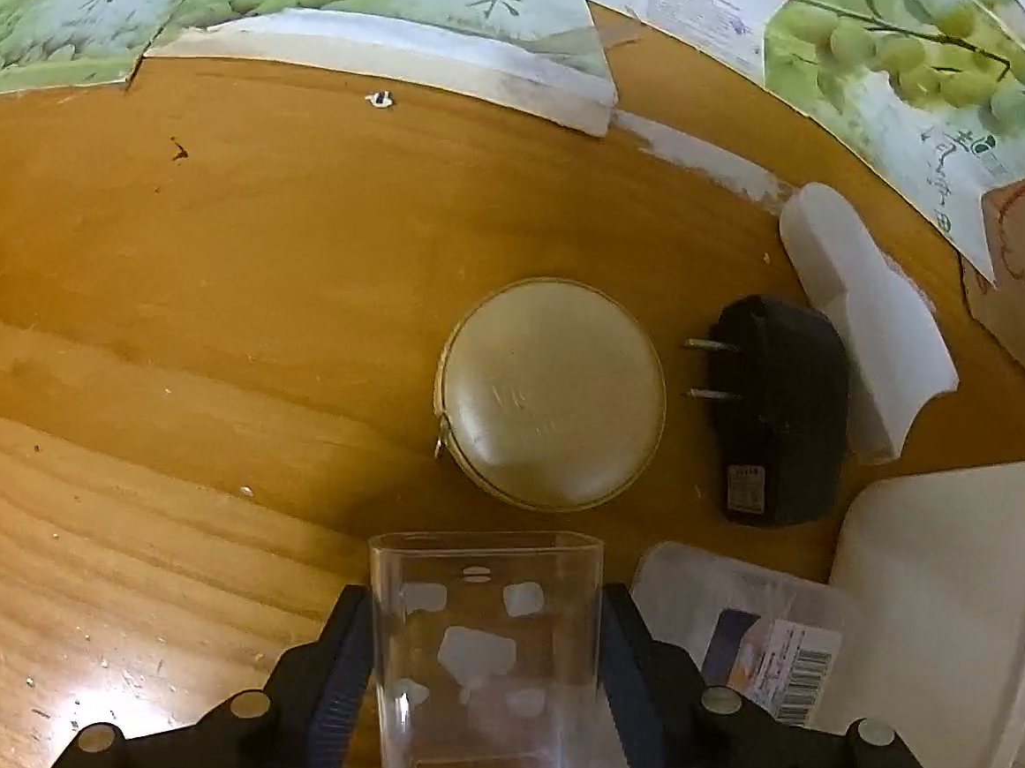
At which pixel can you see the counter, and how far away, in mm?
(127, 329), 115 mm
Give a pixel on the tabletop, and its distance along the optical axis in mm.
(127, 400), 115 mm
